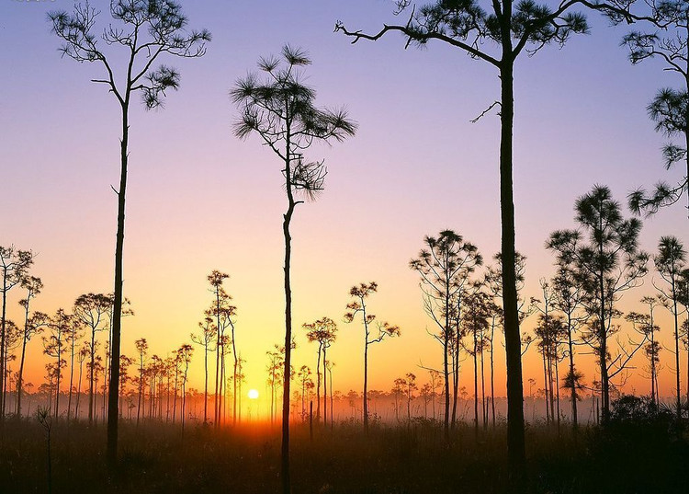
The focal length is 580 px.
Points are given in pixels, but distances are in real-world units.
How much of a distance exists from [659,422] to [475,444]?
255 inches

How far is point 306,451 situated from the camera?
19672mm

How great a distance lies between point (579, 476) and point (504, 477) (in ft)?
5.21

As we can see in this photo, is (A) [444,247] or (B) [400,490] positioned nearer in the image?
(B) [400,490]

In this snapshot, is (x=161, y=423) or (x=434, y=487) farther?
(x=161, y=423)

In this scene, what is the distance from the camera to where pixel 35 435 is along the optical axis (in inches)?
1266

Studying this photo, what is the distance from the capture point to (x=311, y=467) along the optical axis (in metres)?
17.2

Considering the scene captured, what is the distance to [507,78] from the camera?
12055 mm

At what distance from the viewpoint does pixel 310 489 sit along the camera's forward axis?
14758 millimetres

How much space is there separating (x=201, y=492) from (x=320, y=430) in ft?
59.2

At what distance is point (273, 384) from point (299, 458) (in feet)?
197

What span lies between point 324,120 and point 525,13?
5.82m

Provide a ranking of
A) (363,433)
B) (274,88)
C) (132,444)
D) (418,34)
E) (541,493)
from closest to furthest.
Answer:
(541,493), (418,34), (274,88), (132,444), (363,433)

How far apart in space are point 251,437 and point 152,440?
537cm

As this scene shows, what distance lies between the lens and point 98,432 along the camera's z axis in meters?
35.0

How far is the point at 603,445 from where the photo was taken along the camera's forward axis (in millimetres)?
14328

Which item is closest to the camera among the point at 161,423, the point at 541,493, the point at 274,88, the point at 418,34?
the point at 541,493

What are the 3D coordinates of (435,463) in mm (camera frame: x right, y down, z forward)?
(2568, 6066, 16266)

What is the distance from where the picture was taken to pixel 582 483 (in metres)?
11.9

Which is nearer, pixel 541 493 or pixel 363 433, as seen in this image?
pixel 541 493

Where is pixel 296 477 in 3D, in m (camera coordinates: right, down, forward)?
(-1.35, 6.44, 16.16)

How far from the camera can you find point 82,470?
51.5 feet

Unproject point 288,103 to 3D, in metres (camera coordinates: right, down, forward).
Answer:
(-1.54, -3.90, 15.73)
